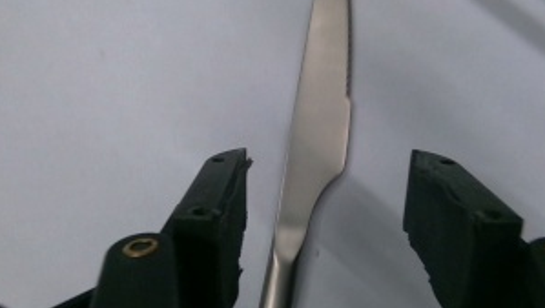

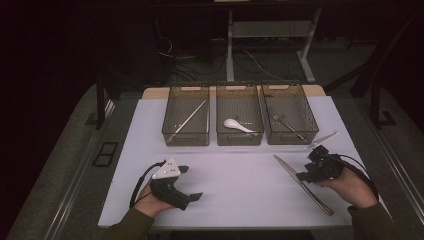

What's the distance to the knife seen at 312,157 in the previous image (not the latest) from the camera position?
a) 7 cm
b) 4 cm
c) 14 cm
c)

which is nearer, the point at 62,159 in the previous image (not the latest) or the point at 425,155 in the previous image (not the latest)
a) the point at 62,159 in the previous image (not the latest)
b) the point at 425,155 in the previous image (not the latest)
b)

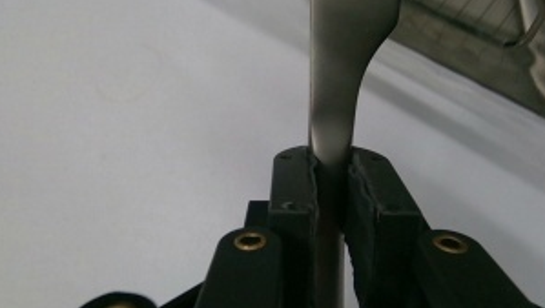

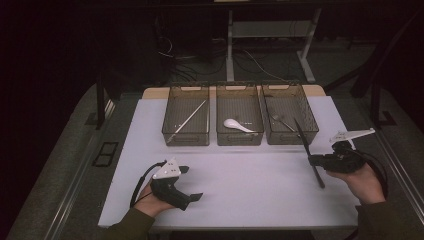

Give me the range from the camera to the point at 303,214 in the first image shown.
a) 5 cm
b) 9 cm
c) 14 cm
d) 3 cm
c)

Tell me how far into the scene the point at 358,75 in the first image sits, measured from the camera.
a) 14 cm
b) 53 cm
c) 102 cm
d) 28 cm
a)

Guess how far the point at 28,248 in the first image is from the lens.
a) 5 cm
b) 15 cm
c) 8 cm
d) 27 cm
b)

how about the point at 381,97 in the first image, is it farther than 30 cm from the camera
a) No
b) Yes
a)

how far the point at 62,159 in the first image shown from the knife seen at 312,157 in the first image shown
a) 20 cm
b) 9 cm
b)

